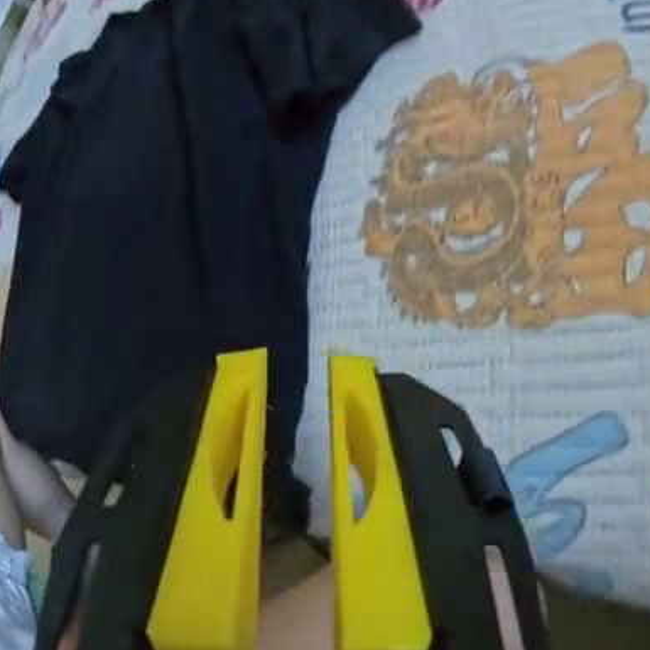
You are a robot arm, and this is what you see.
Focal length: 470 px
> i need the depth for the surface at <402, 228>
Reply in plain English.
In camera coordinates, the surface at <402, 228> has a depth of 24.2 centimetres.
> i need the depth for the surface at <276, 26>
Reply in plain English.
In camera coordinates, the surface at <276, 26> has a depth of 29.4 centimetres.
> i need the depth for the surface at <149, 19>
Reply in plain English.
In camera coordinates, the surface at <149, 19> has a depth of 43.6 centimetres.
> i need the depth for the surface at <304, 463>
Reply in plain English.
In camera coordinates, the surface at <304, 463> has a depth of 24.4 centimetres.
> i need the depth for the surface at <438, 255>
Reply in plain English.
In camera coordinates, the surface at <438, 255> has a depth of 22.9 centimetres.
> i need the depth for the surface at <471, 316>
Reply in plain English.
In camera coordinates, the surface at <471, 316> has a depth of 21.4 centimetres.
